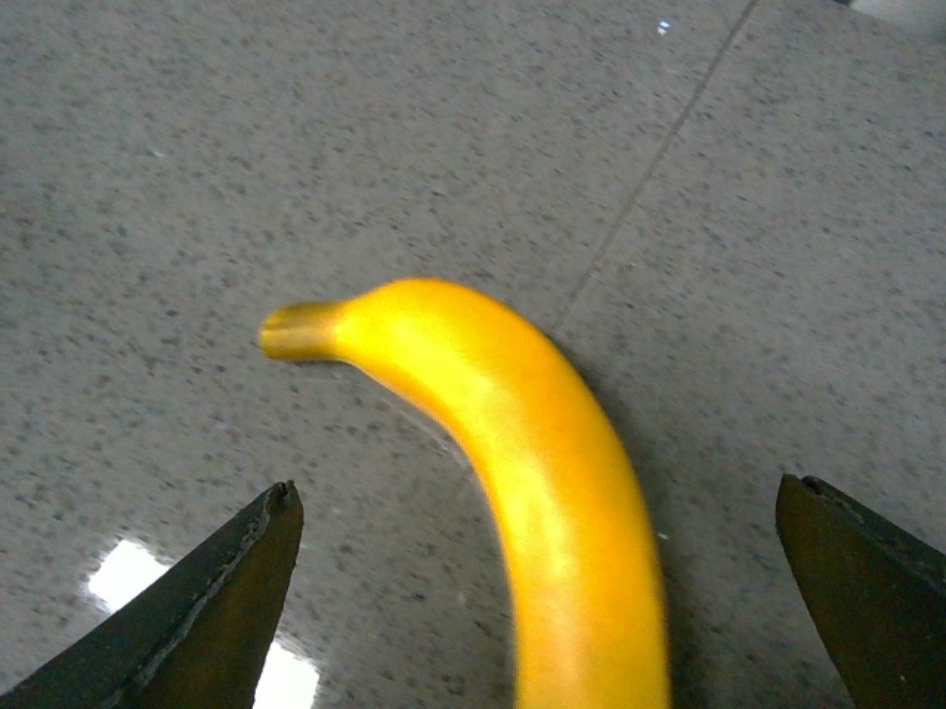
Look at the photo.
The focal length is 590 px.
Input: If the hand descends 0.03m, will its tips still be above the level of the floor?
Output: yes
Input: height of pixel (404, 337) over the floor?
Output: Its height is 0.029m.
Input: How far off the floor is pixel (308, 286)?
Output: It's 0.000m up.
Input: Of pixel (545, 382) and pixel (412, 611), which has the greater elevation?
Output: Pixel (545, 382) is higher.
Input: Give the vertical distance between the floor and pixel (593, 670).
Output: Its height is 0.036m.
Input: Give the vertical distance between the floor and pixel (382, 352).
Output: It's 0.025m up.
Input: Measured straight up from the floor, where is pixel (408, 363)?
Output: Its height is 0.028m.
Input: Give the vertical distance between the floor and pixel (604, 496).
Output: Its height is 0.036m.
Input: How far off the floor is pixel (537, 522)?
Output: It's 0.035m up.
